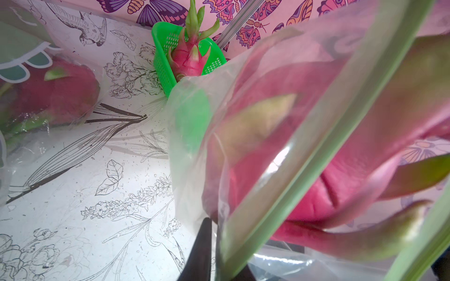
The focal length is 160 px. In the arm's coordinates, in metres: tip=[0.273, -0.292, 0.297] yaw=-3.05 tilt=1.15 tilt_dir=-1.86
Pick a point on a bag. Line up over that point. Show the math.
Bag: pixel (50, 95)
Where the gripper would land: (115, 234)
Gap right in the image ≈ -0.147 m
Gap up in the image ≈ 0.157 m
Image right, in the arm's axes = (cos(yaw), sin(yaw)) = (cos(-3.05), sin(-3.05)) = (-0.996, -0.091)
Image up, in the arm's axes = (-sin(yaw), cos(yaw)) = (0.091, -0.996)
Move = gap right × image right + gap up × image up = -0.147 × (-0.996, -0.091) + 0.157 × (0.091, -0.996) = (0.161, -0.143) m
New position = tip + move = (0.273, -0.292) + (0.161, -0.143) = (0.434, -0.435) m
Length of the move = √(0.161² + (-0.143)²) = 0.215 m
Lined up before moving (within 0.02 m)? 0.215 ≥ 0.02, so no
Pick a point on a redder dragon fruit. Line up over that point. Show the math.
Redder dragon fruit: pixel (186, 61)
Where the gripper would land: (115, 234)
Gap right in the image ≈ 0.038 m
Gap up in the image ≈ 0.384 m
Image right, in the arm's axes = (cos(yaw), sin(yaw)) = (cos(-3.05), sin(-3.05)) = (-0.996, -0.091)
Image up, in the arm's axes = (-sin(yaw), cos(yaw)) = (0.091, -0.996)
Move = gap right × image right + gap up × image up = 0.038 × (-0.996, -0.091) + 0.384 × (0.091, -0.996) = (-0.003, -0.386) m
New position = tip + move = (0.273, -0.292) + (-0.003, -0.386) = (0.270, -0.678) m
Length of the move = √((-0.003)² + (-0.386)²) = 0.386 m
Lined up before moving (within 0.02 m)? 0.386 ≥ 0.02, so no
